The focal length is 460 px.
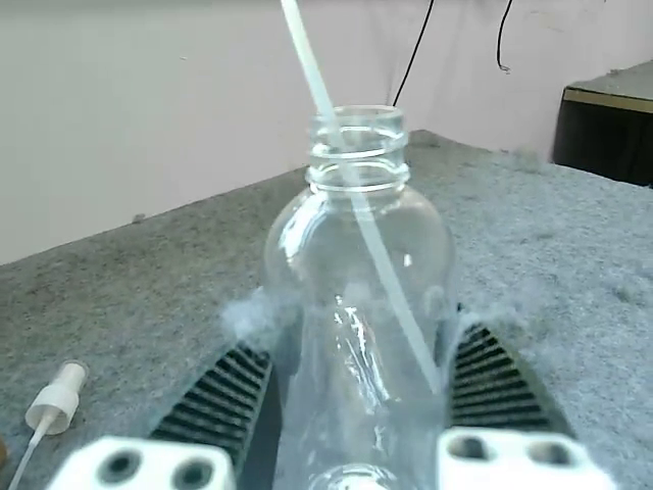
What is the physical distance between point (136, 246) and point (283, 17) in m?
0.284

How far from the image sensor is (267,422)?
10.0 centimetres

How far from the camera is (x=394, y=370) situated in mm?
106

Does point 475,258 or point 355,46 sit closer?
point 475,258

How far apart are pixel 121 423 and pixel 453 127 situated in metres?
0.670

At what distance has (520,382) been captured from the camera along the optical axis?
0.295 feet

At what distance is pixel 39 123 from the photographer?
38.3 cm

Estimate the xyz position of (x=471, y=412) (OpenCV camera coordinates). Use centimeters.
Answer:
(2.7, 3.2, 8.7)

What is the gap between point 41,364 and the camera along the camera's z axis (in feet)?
1.017

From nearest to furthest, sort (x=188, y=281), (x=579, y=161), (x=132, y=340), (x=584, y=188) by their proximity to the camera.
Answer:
(x=132, y=340) < (x=188, y=281) < (x=584, y=188) < (x=579, y=161)

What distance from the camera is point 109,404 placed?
279mm

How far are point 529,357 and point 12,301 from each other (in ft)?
1.289

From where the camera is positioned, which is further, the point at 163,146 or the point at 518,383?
the point at 163,146

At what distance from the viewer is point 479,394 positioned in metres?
0.091

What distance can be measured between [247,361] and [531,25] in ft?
2.875

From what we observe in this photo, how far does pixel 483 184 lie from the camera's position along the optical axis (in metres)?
0.560

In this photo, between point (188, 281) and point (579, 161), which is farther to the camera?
point (579, 161)

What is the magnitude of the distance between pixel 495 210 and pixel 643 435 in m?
0.282

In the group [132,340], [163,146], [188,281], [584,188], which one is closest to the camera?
[132,340]

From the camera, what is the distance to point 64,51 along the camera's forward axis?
373 millimetres

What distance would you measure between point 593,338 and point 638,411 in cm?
6.3

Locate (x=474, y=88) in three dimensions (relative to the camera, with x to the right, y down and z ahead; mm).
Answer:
(244, -257, 763)

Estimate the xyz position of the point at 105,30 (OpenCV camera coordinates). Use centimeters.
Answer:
(-18.5, -17.9, 38.7)
